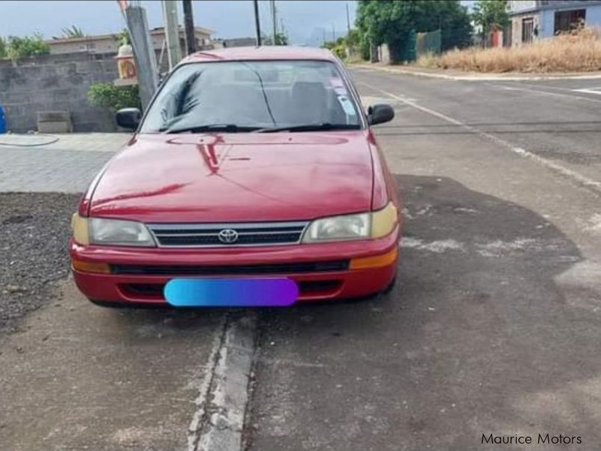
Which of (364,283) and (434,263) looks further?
(434,263)

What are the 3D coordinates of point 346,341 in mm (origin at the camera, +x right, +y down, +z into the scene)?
(246, 624, 3432)

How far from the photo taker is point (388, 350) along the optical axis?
10.9 feet

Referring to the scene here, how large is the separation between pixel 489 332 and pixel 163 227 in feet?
5.96

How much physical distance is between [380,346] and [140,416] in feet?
4.21

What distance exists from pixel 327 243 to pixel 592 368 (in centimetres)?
140

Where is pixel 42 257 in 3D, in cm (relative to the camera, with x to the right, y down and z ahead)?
(-189, 24, 469)

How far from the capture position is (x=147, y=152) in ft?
13.0

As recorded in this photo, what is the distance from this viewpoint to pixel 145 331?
356cm

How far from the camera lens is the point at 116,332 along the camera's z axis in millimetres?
3546

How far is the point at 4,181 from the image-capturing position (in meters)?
7.38

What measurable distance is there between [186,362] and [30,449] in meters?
0.85

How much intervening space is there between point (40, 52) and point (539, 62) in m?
18.6

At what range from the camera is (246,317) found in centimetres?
368

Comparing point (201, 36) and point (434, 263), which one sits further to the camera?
point (201, 36)

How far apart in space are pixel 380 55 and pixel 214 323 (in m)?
54.6

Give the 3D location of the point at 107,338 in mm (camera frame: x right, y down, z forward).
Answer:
(-1052, 614, 3488)

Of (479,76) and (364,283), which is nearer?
(364,283)

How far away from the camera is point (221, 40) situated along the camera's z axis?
3750cm

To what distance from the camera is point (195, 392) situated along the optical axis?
2.89 m

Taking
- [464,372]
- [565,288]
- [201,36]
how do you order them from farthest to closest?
[201,36], [565,288], [464,372]

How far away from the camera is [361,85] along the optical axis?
1003 inches

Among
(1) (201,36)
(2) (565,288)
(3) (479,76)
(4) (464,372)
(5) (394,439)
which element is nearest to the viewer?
(5) (394,439)
